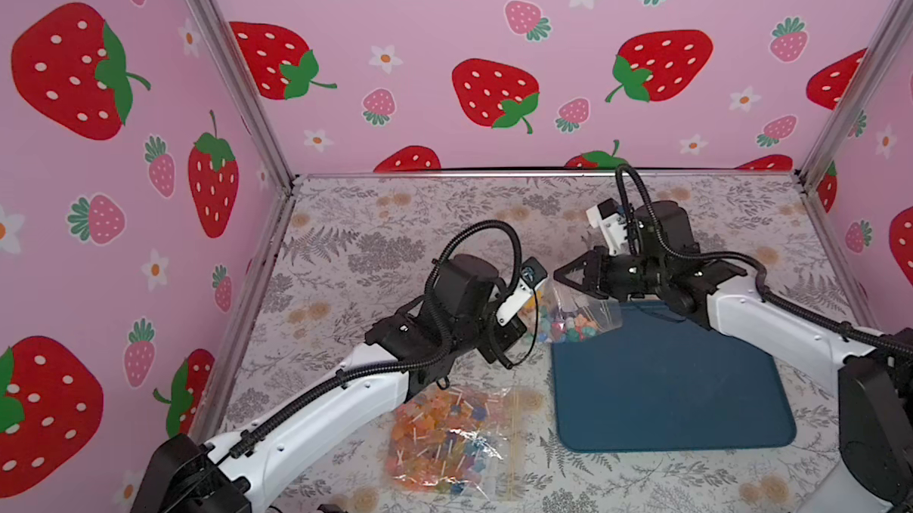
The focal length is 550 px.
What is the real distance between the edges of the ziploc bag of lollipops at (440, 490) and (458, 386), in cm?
15.5
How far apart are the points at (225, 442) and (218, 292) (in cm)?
65.4
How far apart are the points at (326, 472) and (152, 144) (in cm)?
56.3
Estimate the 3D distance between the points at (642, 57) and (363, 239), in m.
0.663
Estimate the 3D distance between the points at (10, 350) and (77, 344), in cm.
7.4
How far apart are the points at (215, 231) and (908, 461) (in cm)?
104.9
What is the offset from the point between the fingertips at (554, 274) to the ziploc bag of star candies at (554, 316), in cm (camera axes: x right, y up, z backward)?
0.5, -7.7, -7.9
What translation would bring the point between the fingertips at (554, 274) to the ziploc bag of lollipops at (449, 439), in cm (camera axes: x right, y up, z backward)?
-16.3, -25.7, -0.5
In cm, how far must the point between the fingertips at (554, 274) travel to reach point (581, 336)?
12.5
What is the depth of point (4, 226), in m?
0.593
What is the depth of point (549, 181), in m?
1.240
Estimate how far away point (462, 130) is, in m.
1.184
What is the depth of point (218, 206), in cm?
101.2
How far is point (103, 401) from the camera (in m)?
0.728
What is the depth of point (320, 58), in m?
1.050
